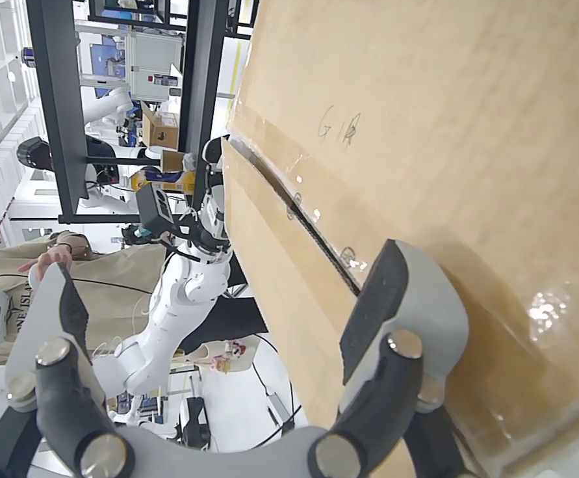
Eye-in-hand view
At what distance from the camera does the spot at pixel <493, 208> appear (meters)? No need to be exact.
Somewhere near 0.10 m.
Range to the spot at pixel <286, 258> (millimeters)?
It's about 193 mm away.
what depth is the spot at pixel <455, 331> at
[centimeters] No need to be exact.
The depth is 9 cm.
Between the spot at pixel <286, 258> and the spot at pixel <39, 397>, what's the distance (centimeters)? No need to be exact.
approx 14 cm
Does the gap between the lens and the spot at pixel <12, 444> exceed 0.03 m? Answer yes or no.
Yes.
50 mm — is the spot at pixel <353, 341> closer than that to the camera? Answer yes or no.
No.
